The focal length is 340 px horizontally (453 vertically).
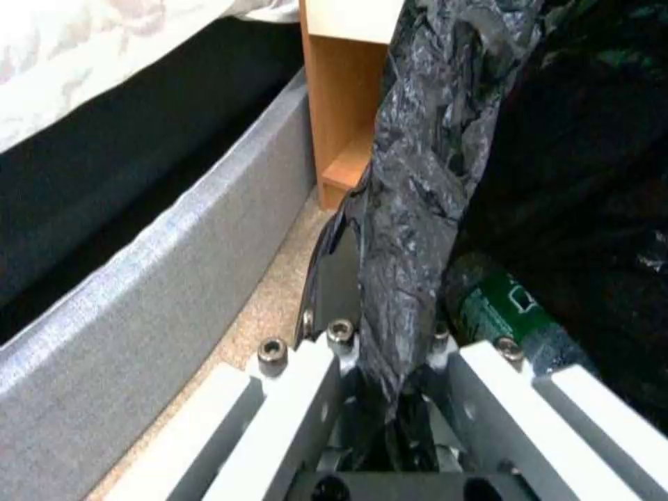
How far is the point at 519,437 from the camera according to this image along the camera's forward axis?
0.067 m

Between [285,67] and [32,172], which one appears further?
[285,67]

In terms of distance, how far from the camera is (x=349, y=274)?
12.6 cm

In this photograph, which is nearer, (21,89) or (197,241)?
(21,89)

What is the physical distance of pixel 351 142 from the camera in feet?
2.441

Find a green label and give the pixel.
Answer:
(498, 307)

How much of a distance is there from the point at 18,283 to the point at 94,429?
0.156m

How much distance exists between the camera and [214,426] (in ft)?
0.230

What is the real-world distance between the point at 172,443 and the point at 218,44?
523 millimetres

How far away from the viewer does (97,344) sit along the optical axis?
1.266 feet

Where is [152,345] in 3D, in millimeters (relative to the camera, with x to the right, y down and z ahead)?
(-241, 97, 447)

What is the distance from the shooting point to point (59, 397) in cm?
37.0

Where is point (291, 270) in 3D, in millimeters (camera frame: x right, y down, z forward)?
(-80, 30, 640)

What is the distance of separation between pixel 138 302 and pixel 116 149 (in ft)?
0.462

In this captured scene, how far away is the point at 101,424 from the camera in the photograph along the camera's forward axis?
16.49 inches

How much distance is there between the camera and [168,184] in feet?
1.561

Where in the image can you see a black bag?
(424, 159)

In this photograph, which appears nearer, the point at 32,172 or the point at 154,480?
the point at 154,480

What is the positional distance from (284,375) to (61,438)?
44.9cm
